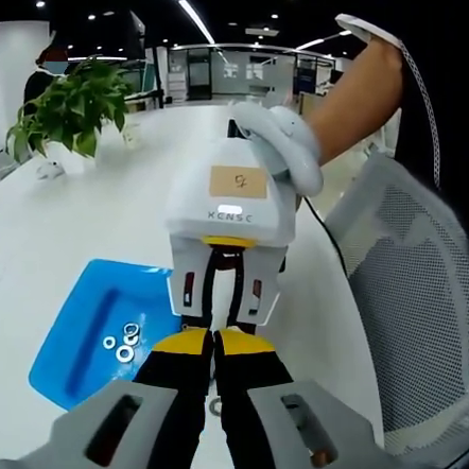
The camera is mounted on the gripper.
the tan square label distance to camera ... 4.0 in
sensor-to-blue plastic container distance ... 10.0 in
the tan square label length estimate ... 1.0 in
